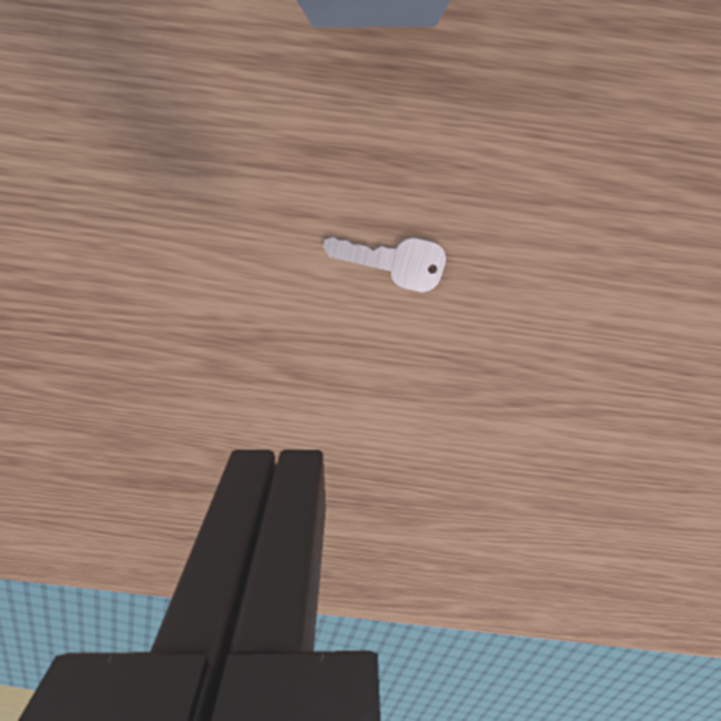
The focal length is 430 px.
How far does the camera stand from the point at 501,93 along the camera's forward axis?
0.462 feet

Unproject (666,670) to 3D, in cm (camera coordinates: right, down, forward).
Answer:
(20.5, 20.8, 29.1)

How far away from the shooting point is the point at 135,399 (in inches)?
7.96

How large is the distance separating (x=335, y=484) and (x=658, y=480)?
16.1 centimetres

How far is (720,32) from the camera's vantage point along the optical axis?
5.18 inches

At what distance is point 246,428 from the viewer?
8.17 inches

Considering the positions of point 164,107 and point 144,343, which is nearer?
point 164,107

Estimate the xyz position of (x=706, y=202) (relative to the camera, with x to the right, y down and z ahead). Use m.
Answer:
(0.123, -0.056, 0.154)

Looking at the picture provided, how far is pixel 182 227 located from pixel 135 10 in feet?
0.214

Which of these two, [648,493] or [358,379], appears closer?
[358,379]

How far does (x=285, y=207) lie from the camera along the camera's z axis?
0.160 m

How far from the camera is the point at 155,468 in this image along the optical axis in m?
0.222

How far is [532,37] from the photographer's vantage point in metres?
0.134

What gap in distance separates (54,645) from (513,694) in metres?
0.327

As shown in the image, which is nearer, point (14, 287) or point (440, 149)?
point (440, 149)

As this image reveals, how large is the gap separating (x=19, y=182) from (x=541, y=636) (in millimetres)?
361

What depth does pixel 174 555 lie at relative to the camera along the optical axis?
253 millimetres
